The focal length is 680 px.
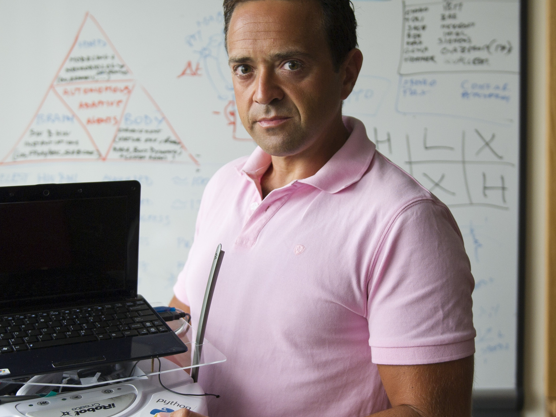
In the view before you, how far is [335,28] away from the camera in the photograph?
91 cm

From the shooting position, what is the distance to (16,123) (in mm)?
1733

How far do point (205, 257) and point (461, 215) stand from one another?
94 centimetres

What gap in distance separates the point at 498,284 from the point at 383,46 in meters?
0.68

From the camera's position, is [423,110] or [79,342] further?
[423,110]

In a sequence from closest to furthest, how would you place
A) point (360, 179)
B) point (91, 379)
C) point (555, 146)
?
point (91, 379) → point (360, 179) → point (555, 146)

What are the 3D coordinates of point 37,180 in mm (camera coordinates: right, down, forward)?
(-612, -72, 1738)

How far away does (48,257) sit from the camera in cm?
83

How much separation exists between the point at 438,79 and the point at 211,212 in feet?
2.88

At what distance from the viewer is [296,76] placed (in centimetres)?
89

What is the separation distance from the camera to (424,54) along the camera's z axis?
1704 millimetres

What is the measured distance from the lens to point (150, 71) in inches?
68.0

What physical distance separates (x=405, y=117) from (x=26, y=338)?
120 centimetres

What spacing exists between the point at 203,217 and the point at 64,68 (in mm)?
837

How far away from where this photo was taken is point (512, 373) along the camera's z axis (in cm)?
175

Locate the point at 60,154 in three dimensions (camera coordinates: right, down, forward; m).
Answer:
(-0.56, -0.14, 1.74)

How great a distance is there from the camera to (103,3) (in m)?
1.71

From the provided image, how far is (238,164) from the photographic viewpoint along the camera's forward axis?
1.07 meters

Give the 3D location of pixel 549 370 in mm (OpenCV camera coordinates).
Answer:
(692, 411, 1720)

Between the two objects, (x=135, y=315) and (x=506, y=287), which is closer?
(x=135, y=315)

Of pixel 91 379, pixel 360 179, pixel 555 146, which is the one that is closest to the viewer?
pixel 91 379

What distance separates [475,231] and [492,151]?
21cm

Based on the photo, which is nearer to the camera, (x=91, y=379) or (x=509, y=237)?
(x=91, y=379)
